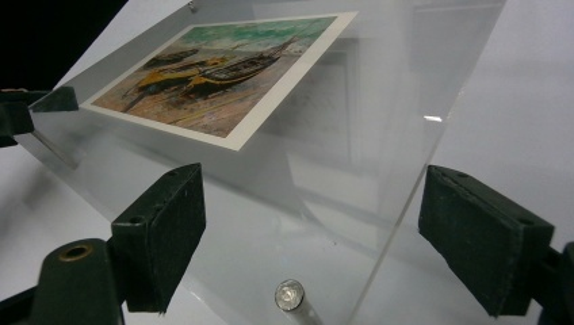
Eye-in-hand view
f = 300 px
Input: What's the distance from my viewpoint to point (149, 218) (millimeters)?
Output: I'd say 64 mm.
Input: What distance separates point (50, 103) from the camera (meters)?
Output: 0.286 m from the camera.
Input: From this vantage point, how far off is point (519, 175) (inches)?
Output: Somewhere near 4.8 in.
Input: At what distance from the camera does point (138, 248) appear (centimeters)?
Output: 6.3 cm from the camera.
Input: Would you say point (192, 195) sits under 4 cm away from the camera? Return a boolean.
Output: False
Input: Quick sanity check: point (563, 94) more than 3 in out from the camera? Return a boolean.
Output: True
